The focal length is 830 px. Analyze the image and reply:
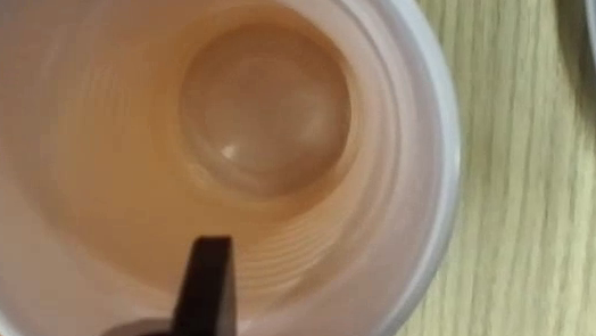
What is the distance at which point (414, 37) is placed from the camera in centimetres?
14.1

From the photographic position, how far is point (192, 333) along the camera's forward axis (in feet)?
0.411

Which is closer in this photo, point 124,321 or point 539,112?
point 124,321

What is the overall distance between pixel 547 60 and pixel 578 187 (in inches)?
1.59

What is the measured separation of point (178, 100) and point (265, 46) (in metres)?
0.031

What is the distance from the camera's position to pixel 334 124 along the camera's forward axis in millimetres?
254

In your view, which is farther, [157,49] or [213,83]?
[213,83]

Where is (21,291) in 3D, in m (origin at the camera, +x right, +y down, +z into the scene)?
(-0.051, 0.023, 0.155)

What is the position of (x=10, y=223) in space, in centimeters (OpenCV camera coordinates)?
(-5.5, 1.1, 15.9)

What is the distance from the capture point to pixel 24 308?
0.500 ft

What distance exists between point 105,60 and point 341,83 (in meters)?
0.084

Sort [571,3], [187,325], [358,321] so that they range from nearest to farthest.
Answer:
[187,325]
[358,321]
[571,3]

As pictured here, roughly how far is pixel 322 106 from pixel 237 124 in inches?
1.06

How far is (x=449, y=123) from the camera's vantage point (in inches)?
5.68

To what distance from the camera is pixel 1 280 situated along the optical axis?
0.151m

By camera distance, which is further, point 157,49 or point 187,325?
point 157,49

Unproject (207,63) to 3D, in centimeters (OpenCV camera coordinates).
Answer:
(-2.7, -3.1, 24.9)

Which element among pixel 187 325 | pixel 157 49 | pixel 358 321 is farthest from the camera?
pixel 157 49

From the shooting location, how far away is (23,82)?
15.9 cm

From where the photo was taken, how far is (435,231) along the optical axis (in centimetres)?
14.9

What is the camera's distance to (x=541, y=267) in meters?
0.263

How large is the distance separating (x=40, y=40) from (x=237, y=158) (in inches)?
4.20

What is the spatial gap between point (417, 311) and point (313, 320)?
10.7 cm
